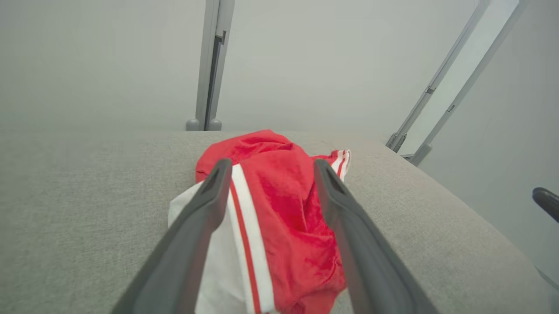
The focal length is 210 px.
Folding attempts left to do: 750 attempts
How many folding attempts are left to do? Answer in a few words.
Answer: 750 attempts
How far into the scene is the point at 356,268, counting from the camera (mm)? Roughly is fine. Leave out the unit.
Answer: 60
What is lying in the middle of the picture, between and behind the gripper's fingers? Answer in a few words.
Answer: A crumpled red and white garment
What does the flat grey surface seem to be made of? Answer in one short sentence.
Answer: It seems to be covered in a carpet-like or felt-like fabric.
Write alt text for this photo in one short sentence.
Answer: A crumpled red and white piece of clothing lies on a grey surface beneath two gripper fingers.
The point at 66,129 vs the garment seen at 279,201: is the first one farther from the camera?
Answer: yes
